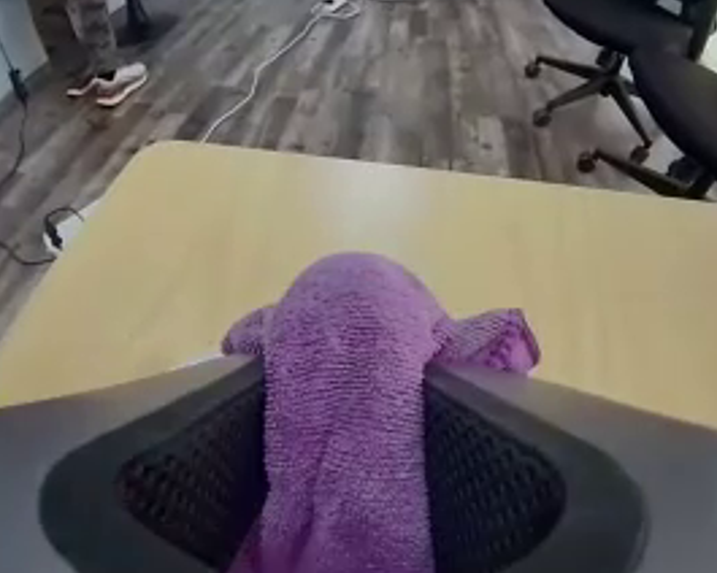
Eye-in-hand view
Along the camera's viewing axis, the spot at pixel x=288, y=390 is 9.3 centimetres out.
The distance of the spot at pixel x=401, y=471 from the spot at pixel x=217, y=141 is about 147.9 centimetres.
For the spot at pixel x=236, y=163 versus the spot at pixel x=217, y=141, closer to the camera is the spot at pixel x=236, y=163.
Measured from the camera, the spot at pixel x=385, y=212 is 21.9 centimetres away.
